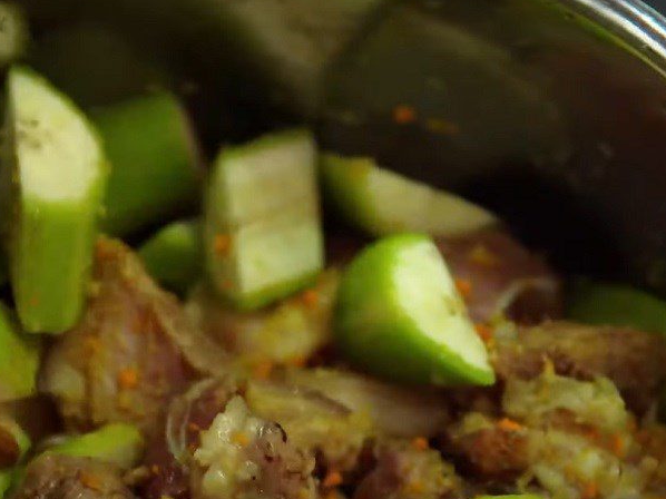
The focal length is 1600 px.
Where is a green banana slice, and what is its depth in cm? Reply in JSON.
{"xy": [47, 201], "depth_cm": 33.2}
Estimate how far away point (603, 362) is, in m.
0.361
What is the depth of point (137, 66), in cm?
35.7
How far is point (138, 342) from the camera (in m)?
0.352
